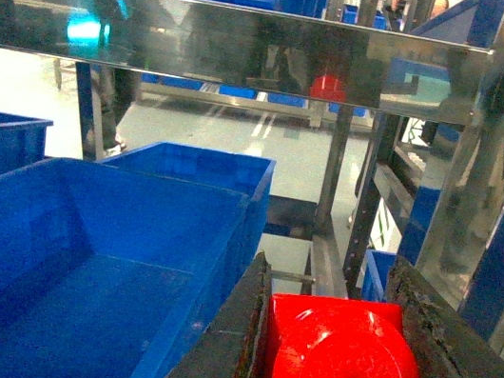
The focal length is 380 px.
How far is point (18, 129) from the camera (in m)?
0.970
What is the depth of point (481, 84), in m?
0.196
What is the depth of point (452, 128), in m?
0.212
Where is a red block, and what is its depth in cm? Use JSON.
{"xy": [338, 348], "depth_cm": 7.0}
